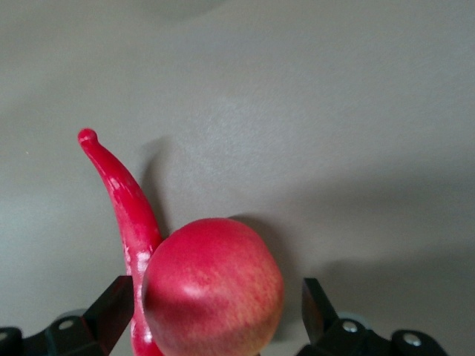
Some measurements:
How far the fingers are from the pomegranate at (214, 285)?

It measures 0.039 m.

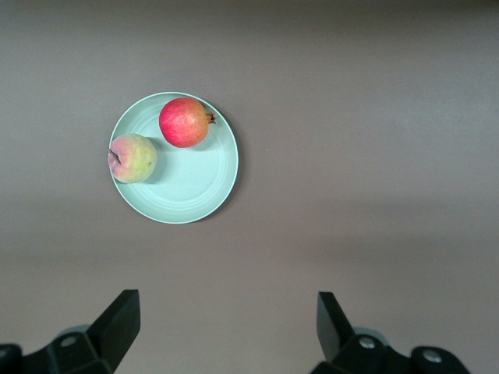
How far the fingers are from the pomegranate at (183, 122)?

It measures 0.350 m.

